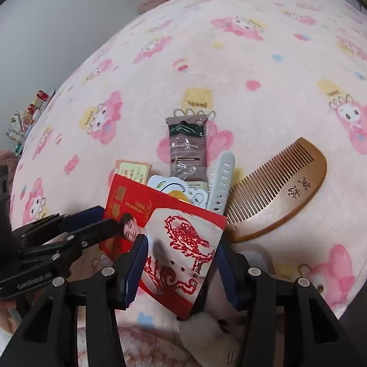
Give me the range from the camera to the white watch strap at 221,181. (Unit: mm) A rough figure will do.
Roughly 124 millimeters.

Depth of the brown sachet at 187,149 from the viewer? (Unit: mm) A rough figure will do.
Roughly 160 millimeters.

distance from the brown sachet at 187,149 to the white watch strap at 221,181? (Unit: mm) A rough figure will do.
Roughly 52 millimeters.

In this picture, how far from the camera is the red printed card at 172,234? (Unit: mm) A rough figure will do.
Roughly 117 millimeters.

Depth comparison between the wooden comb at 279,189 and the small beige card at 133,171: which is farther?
The small beige card.

